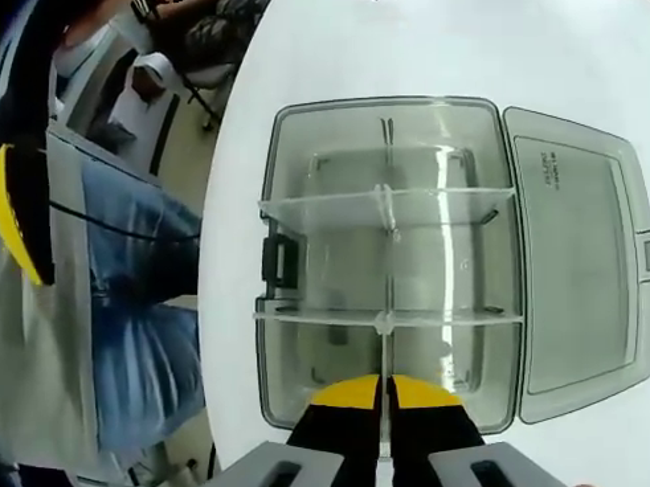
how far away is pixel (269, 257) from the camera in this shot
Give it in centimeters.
13.1 cm

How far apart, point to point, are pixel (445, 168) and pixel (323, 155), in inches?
3.1 in

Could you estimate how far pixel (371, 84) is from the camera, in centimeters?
18.2 cm

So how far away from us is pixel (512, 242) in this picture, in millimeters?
105 mm

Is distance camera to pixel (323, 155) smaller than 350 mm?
Yes

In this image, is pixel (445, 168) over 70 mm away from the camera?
Yes

